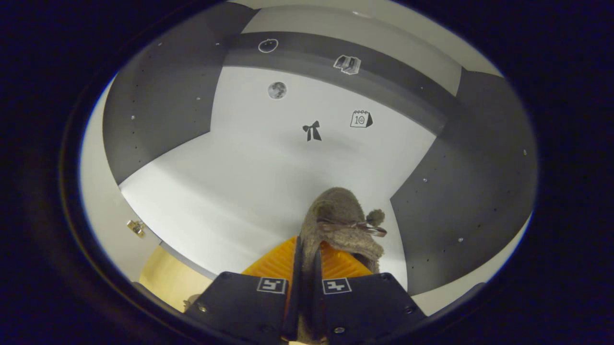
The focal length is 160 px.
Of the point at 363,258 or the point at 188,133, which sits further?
the point at 188,133

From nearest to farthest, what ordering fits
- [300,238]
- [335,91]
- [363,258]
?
1. [363,258]
2. [300,238]
3. [335,91]

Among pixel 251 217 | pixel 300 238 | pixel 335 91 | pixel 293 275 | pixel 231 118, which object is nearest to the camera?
pixel 293 275

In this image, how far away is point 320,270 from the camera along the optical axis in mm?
81

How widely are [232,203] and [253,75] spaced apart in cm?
27.4

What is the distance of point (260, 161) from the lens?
11.90 inches

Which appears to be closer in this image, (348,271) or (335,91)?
(348,271)

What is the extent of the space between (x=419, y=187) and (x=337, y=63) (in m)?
0.296

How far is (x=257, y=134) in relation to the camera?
0.309m

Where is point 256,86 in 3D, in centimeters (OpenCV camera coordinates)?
(-10.2, -20.1, 24.4)

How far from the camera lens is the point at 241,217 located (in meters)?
0.181

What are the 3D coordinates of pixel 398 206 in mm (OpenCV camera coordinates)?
(192, 73, 281)

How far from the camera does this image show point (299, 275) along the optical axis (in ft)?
0.262

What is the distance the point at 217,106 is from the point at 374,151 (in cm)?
36.5

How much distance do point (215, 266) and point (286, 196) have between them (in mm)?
162

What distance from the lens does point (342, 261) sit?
0.309 feet

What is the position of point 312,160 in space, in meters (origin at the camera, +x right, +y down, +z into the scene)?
(0.010, -0.038, 0.320)

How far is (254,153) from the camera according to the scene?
1.052 ft

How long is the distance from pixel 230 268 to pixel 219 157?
0.235 metres

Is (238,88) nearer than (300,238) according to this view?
No

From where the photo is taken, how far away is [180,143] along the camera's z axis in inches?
9.14

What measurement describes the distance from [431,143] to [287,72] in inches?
12.67

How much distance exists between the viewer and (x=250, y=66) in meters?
0.215
